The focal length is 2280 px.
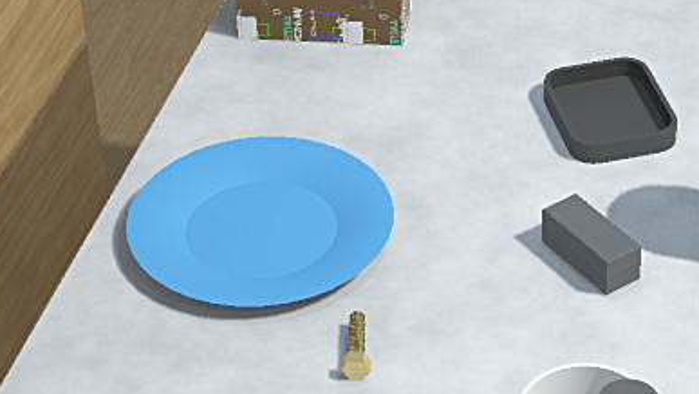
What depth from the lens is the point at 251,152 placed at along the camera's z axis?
5.852 ft

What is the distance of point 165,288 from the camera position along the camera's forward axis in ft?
5.514

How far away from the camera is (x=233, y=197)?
5.755ft

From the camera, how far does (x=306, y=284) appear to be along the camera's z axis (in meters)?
1.658

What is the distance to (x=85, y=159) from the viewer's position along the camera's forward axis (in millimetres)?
2712
